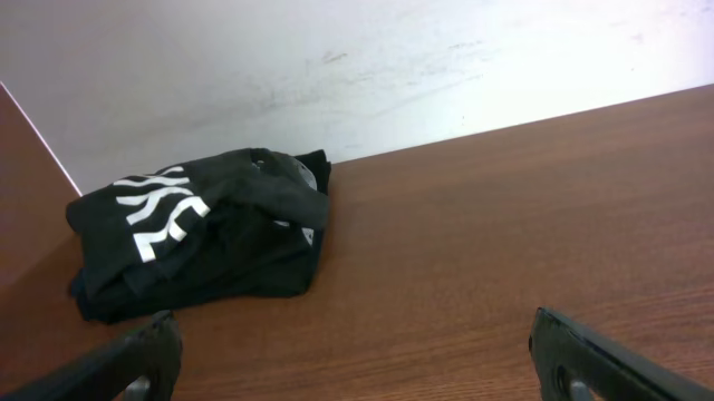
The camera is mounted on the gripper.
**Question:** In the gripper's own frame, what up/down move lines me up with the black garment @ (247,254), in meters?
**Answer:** 0.140 m down.

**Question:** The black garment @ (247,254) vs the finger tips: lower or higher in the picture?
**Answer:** Higher.

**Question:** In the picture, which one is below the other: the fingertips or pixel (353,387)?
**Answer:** Pixel (353,387).

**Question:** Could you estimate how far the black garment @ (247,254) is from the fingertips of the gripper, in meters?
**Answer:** 0.300 m.

